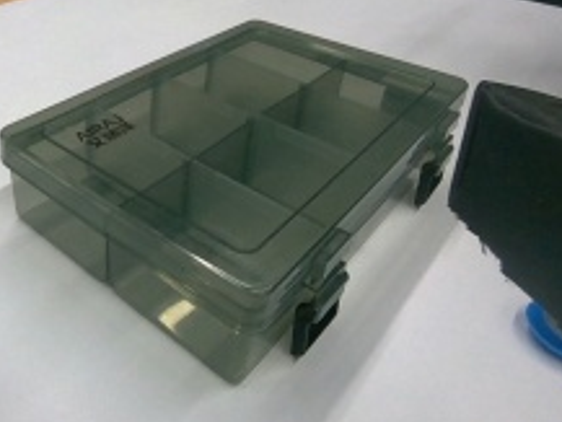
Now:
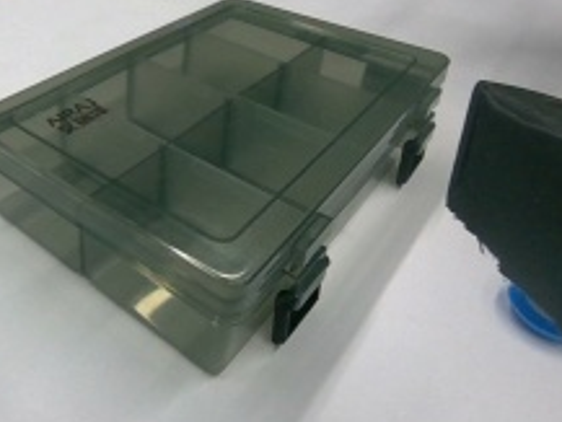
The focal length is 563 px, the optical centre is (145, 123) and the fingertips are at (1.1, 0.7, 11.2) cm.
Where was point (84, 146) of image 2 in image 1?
[111, 159]
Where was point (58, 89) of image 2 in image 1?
[86, 105]
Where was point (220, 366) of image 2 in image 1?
[241, 375]
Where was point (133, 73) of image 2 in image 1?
[157, 92]
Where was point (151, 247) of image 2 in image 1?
[176, 256]
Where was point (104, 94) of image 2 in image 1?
[130, 111]
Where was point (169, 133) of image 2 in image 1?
[193, 149]
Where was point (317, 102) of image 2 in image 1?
[337, 122]
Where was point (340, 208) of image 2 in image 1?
[359, 225]
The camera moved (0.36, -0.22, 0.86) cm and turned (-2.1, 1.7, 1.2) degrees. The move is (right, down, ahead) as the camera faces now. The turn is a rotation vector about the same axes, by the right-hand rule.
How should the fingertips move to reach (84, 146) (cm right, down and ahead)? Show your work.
Match in image 1: (111, 159)
Lens distortion: small
Corrected for the turn = (111, 159) rotated by (2.1, -1.7, -1.2) degrees = (95, 139)
Shift in x = 95 − 84 = 11 px
Pixels from centre = 95 − 145 = -50 px
Depth = (focal length × move right − pixels from centre × move ahead) ÷ shift = (563 × 0.36 − (-50) × 0.86) ÷ 11 = (202.68 − (-43)) ÷ 11 = 245.68 ÷ 11 = 22.3 cm
Right of the camera = (x − centre x) × depth ÷ focal length = (84 − 145) × 22.3 ÷ 563 = -2.4 cm
Down from the camera = (y − centre y) × depth ÷ focal length = (146 − 123) × 22.3 ÷ 563 = 0.9 cm
Offset = (right, down, depth) − fingertips = (-2.4, 0.9, 22.3) − (1.1, 0.7, 11.2) = (-3.5, 0.2, 11.1) cm
Between the fingers? no
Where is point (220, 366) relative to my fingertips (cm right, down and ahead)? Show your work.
Match in image 1: (241, 375)
Lens distortion: small
Corrected for the turn = (241, 375) rotated by (2.1, -1.7, -1.2) degrees = (227, 348)
Shift in y = 348 − 366 = -18 px
Pixels from centre = 348 − 123 = 225 px
Depth = (focal length × move down − pixels from centre × move ahead) ÷ shift = (563 × (-0.22) − 225 × 0.86) ÷ (-18) = (-123.86 − 193.5) ÷ (-18) = -317.36 ÷ (-18) = 17.6 cm
Right of the camera = (x − centre x) × depth ÷ focal length = (220 − 145) × 17.6 ÷ 563 = 2.3 cm
Down from the camera = (y − centre y) × depth ÷ focal length = (366 − 123) × 17.6 ÷ 563 = 7.6 cm
Offset = (right, down, depth) − fingertips = (2.3, 7.6, 17.6) − (1.1, 0.7, 11.2) = (1.2, 6.9, 6.4) cm
Between the fingers? no
